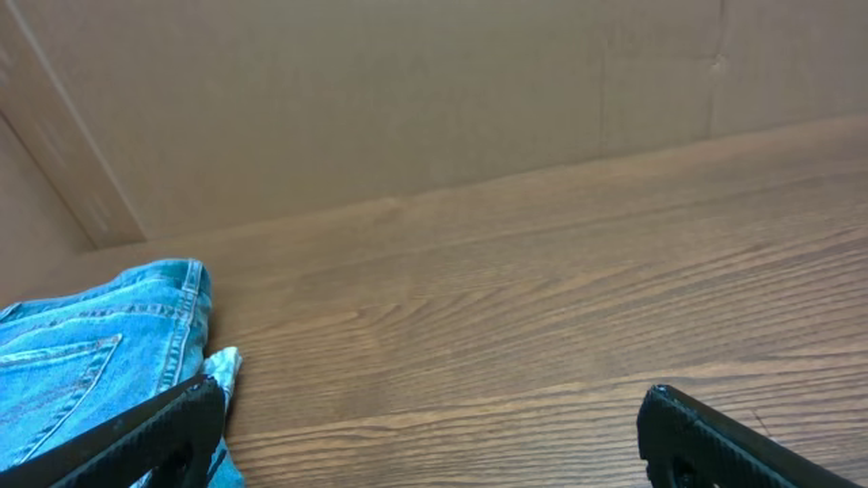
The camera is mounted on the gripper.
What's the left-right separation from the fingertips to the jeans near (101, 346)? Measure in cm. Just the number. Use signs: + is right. -23.2
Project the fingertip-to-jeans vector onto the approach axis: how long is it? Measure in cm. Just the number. 17.0
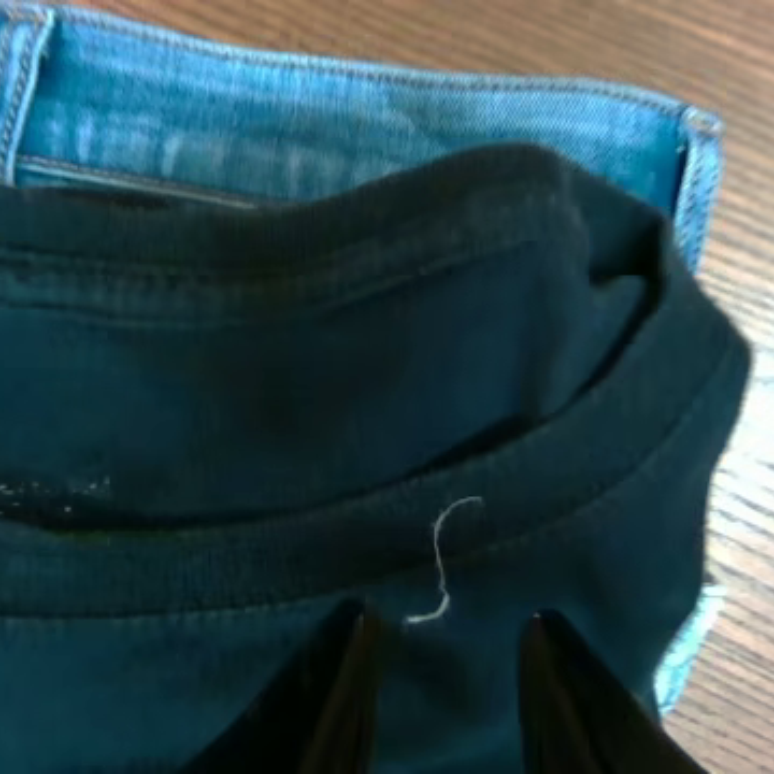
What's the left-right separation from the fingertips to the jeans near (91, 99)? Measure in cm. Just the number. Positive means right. -8.0
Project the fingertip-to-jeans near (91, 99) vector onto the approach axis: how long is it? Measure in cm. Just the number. 9.6
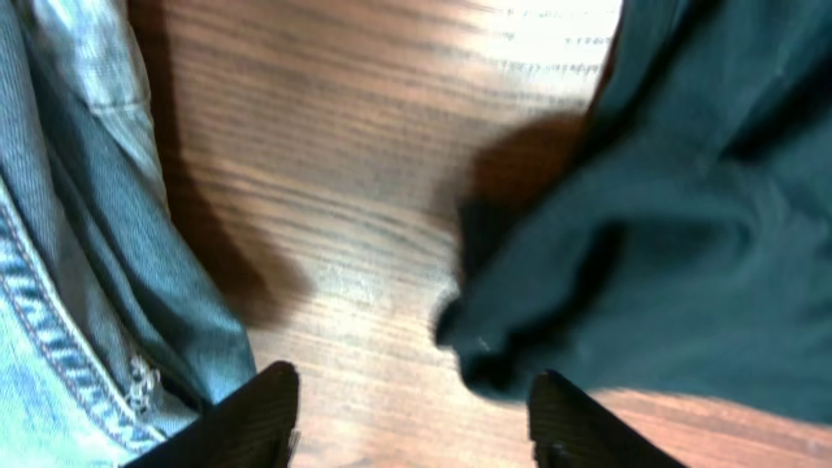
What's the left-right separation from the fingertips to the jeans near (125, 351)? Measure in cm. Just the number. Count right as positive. -9.4
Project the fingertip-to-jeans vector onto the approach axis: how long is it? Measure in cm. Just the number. 3.4
